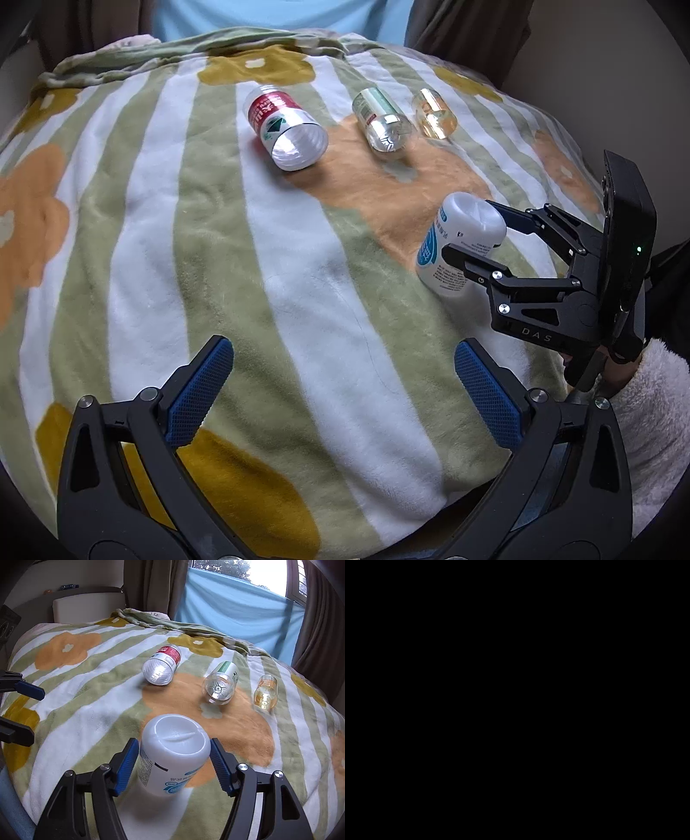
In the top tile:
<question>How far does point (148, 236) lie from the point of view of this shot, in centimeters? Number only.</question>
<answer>18.3</answer>
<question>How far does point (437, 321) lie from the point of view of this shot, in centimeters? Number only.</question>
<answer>20.0</answer>
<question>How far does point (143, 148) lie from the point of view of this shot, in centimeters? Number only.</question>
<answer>23.9</answer>
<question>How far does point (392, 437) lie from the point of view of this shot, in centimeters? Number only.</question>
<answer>14.1</answer>
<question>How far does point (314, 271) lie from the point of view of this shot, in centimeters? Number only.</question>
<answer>19.7</answer>
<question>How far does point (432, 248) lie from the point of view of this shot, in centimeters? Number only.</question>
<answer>20.2</answer>
